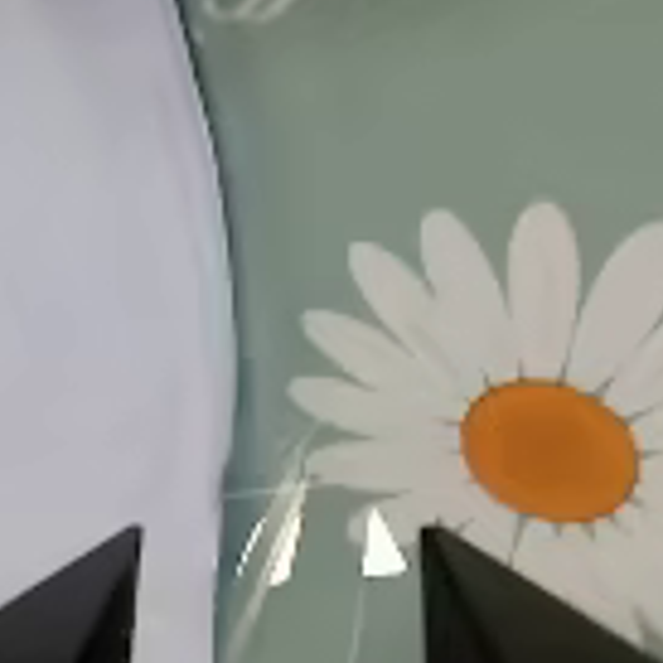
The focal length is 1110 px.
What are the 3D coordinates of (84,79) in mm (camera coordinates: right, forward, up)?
(-57, 254, 58)

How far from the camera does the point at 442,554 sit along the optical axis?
0.181 meters

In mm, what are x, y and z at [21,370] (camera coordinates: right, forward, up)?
(-86, 306, -11)

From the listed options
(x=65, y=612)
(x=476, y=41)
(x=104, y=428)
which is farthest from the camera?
(x=104, y=428)

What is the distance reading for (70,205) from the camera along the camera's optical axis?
271 mm

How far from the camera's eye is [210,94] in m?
0.243

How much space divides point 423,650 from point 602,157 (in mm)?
142

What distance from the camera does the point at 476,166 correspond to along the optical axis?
0.228 m

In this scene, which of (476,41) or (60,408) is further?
(60,408)

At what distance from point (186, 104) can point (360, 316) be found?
62 mm

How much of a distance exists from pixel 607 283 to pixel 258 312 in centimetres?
8.1

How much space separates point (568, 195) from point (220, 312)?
89mm

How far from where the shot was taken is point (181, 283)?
0.884 ft

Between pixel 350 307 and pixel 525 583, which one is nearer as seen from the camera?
pixel 525 583

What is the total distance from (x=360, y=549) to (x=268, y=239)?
0.088 m

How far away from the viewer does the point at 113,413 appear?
11.82 inches

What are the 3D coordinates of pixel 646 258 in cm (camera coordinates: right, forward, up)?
(6.2, 22.4, 1.4)

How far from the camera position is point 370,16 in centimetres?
22.3

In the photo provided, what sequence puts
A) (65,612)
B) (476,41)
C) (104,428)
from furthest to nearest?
(104,428) > (476,41) > (65,612)

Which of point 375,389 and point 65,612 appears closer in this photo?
point 65,612

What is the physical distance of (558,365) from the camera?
0.242m

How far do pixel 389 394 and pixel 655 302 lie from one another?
6.5 centimetres

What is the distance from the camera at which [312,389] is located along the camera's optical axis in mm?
270
